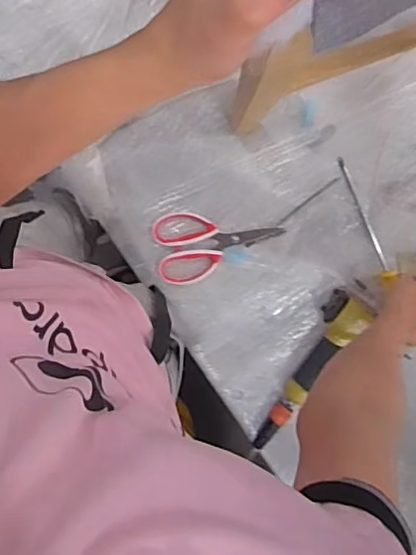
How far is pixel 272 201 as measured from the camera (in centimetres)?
83.4

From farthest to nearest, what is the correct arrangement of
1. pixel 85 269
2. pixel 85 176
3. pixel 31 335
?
pixel 85 176
pixel 85 269
pixel 31 335

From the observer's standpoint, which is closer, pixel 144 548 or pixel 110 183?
pixel 144 548

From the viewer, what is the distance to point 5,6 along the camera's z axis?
78.9cm

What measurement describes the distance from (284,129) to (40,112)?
1.849ft

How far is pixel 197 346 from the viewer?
0.87 m

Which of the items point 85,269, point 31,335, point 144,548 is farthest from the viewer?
point 85,269

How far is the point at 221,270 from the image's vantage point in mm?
846

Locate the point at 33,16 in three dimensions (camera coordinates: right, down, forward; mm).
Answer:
(-249, -373, 789)

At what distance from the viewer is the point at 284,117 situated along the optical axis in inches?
31.89

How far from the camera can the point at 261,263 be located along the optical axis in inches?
33.10

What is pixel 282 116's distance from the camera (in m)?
0.81

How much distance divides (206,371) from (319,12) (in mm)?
689

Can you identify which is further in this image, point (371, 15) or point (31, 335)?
point (31, 335)

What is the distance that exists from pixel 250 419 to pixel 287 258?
24.7 cm

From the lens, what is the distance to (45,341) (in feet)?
1.24

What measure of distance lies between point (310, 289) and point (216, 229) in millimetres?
165

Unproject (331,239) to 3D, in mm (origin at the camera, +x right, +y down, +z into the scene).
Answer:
(180, -56, 835)

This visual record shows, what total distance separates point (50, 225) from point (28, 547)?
61.0 centimetres

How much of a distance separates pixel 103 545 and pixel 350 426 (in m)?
0.29

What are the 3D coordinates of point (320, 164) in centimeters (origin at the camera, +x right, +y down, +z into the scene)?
(16.4, -16.6, 82.7)

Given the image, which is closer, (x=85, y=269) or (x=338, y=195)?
(x=85, y=269)

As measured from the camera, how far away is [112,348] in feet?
1.48
